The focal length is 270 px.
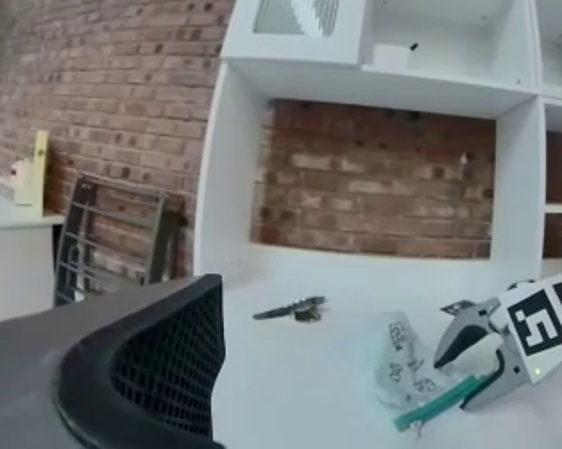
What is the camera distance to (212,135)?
0.571m

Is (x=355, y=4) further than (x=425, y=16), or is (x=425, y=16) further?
(x=425, y=16)

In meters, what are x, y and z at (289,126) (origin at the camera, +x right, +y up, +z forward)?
(0.012, 0.298, 0.823)

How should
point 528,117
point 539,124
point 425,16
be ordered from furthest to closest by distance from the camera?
point 425,16 > point 528,117 > point 539,124

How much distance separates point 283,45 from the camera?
487mm

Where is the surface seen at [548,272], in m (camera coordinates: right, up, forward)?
(0.734, -0.205, 0.553)

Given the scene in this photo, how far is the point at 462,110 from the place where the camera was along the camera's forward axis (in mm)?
549

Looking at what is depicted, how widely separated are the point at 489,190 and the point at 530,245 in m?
0.316

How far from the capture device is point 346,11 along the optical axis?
0.432 meters

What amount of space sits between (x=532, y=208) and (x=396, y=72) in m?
0.417

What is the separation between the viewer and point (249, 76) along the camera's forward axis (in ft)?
2.026

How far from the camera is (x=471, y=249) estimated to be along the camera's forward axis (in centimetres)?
71.1

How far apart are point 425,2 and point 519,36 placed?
0.301 metres

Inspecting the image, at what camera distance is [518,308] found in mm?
190

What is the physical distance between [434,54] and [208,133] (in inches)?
25.40

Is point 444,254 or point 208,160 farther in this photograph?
point 444,254

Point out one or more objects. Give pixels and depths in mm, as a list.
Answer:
- pouch (400,353): 363 mm

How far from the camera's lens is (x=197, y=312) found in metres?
0.113
